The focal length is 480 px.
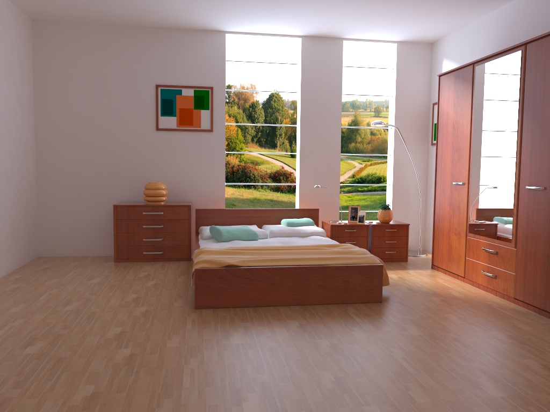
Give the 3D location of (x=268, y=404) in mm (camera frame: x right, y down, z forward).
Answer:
(-27, 861, 2061)

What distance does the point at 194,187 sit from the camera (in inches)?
219

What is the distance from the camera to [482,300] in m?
3.78

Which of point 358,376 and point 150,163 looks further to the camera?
point 150,163

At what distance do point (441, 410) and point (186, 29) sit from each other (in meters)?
4.76

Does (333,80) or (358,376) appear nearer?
(358,376)

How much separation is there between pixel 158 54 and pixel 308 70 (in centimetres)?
174

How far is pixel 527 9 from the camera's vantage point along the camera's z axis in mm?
4199

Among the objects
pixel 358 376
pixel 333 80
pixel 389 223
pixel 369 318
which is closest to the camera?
pixel 358 376

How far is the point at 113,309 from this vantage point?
11.2 ft

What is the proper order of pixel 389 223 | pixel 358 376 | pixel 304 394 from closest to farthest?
pixel 304 394, pixel 358 376, pixel 389 223

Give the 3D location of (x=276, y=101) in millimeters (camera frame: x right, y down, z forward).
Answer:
(30, -1695, 7726)

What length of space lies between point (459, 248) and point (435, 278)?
0.36 meters

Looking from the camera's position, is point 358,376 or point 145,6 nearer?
point 358,376

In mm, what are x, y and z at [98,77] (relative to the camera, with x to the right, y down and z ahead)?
(-1968, -1430, 5296)

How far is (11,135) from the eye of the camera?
4.58 meters

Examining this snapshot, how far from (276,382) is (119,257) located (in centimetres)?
329

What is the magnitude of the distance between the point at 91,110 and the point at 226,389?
408 centimetres

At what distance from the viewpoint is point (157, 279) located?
14.2ft

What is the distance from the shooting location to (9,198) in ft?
14.9

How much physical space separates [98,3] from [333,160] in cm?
305

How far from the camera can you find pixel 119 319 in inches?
125

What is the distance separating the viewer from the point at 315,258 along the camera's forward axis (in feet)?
12.1
